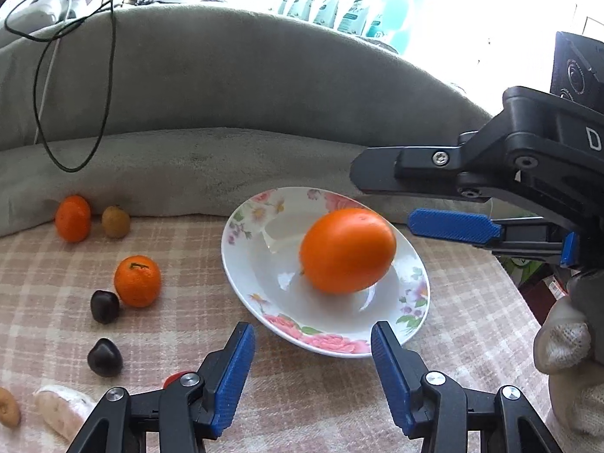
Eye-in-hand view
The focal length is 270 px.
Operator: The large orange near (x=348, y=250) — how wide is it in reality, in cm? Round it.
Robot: I'd estimate 7 cm.
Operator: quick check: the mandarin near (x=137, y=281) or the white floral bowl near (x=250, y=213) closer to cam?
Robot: The mandarin is in front.
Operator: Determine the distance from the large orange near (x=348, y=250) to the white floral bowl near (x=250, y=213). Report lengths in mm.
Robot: Looks like 101 mm.
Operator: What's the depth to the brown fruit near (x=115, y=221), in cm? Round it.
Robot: I'd estimate 18 cm.
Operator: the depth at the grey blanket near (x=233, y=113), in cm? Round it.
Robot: 23 cm or so.
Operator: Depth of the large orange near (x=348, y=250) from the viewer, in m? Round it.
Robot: Depth: 0.17 m.
